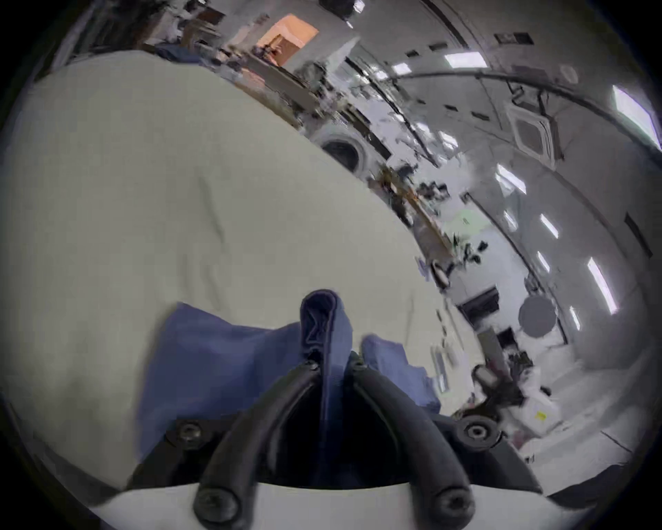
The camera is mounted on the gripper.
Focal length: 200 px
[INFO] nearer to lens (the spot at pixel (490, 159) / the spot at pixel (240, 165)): spot at pixel (240, 165)
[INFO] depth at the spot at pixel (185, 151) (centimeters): 22.5
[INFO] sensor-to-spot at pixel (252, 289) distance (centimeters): 22.4
